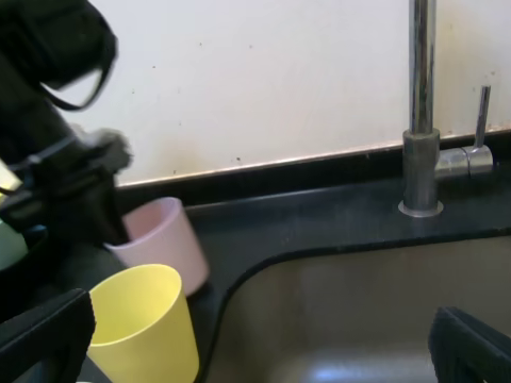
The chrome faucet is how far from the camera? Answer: Looking through the camera, the chrome faucet is about 0.379 m away.
